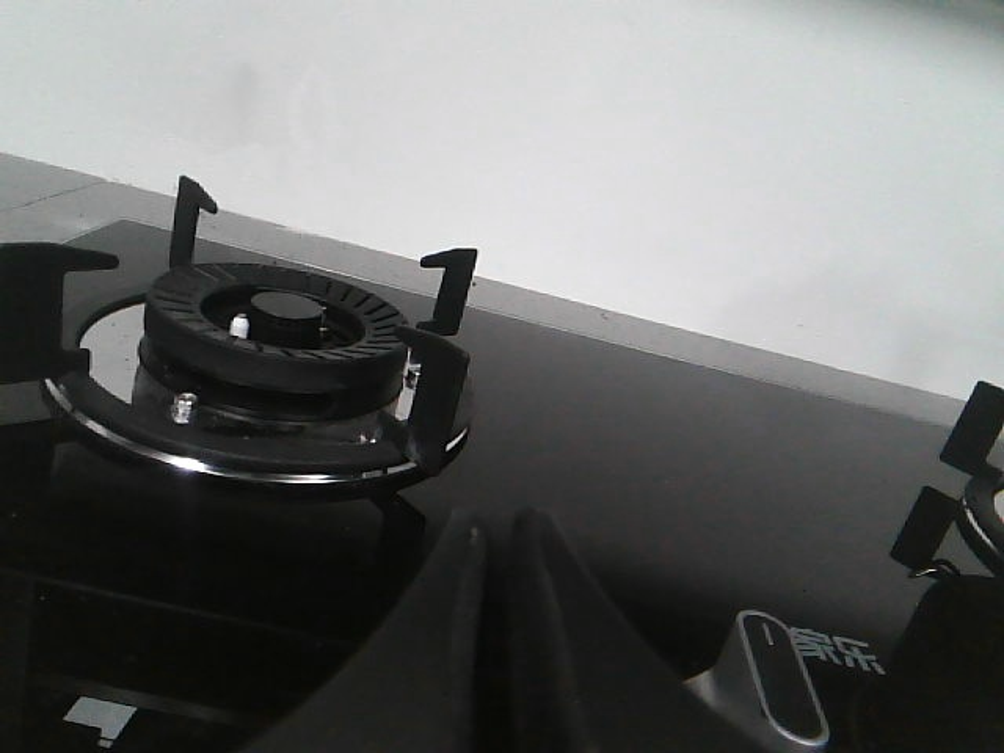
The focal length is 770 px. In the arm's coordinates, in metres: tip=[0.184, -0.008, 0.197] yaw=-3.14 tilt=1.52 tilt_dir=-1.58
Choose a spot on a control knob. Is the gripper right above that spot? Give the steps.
Control knob: at (777, 691)
Spot straight below the gripper: below the picture
Gap right in the picture ~ 0.080 m
Gap up in the picture ~ 0.042 m
Picture right, in the arm's axes = (cos(yaw), sin(yaw)) = (cos(-3.14), sin(-3.14)) = (-1.000, -0.002)
Picture up, in the arm's axes = (-sin(yaw), cos(yaw)) = (0.002, -1.000)
Move = gap right * picture right + gap up * picture up = 0.080 * (-1.000, -0.002) + 0.042 * (0.002, -1.000) = (-0.080, -0.042) m
Goal = tip + move = (0.184, -0.008) + (-0.080, -0.042) = (0.104, -0.050) m
Distance to move = sqrt((-0.080)**2 + (-0.042)**2) = 0.090 m
Lined up (within 0.02 m)? 0.090 >= 0.02, so no
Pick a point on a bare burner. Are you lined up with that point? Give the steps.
Bare burner: at (259, 338)
Spot straight below the gripper: below the picture
Gap right in the picture ~ -0.086 m
Gap up in the picture ~ 0.207 m
Picture right, in the arm's axes = (cos(yaw), sin(yaw)) = (cos(-3.14), sin(-3.14)) = (-1.000, -0.002)
Picture up, in the arm's axes = (-sin(yaw), cos(yaw)) = (0.002, -1.000)
Move = gap right * picture right + gap up * picture up = -0.086 * (-1.000, -0.002) + 0.207 * (0.002, -1.000) = (0.086, -0.207) m
Goal = tip + move = (0.184, -0.008) + (0.086, -0.207) = (0.270, -0.215) m
Distance to move = sqrt(0.086**2 + (-0.207)**2) = 0.224 m
Lined up (within 0.02 m)? 0.224 >= 0.02, so no
